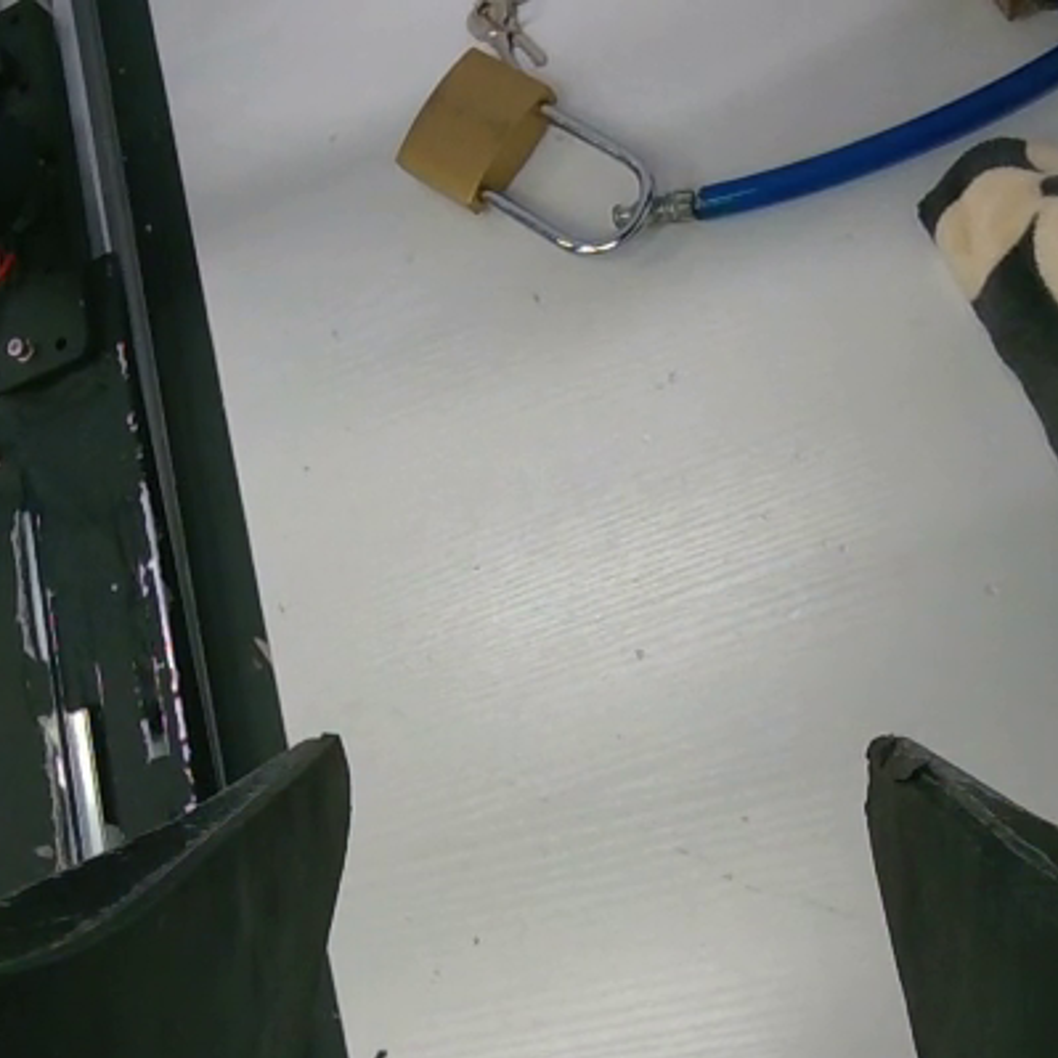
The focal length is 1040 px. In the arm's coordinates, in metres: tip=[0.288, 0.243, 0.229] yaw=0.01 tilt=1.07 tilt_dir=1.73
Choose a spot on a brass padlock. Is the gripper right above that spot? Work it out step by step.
Brass padlock: pixel (489, 117)
Going straight down, the gripper lands at: (784, 782)
Offset right in the image ≈ -0.105 m
Offset up in the image ≈ 0.262 m
Image right, in the arm's axes = (cos(yaw), sin(yaw)) = (cos(0.01), sin(0.01)) = (1.000, 0.010)
Image up, in the arm's axes = (-sin(yaw), cos(yaw)) = (-0.010, 1.000)
Move = offset right × image right + offset up × image up = -0.105 × (1.000, 0.010) + 0.262 × (-0.010, 1.000) = (-0.108, 0.261) m
Target = tip + move = (0.288, 0.243) + (-0.108, 0.261) = (0.180, 0.504) m
Distance to move = √((-0.108)² + 0.261²) = 0.282 m
Lined up (within 0.02 m)? 0.282 ≥ 0.02, so no
